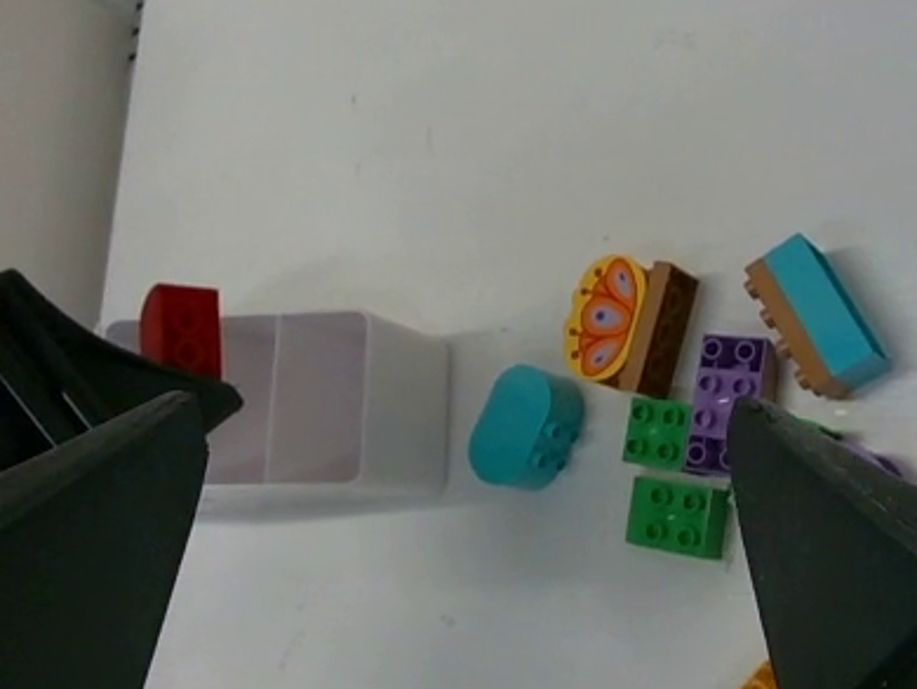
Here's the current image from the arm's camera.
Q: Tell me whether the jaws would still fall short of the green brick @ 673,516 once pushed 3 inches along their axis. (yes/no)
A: yes
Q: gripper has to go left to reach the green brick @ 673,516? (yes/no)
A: no
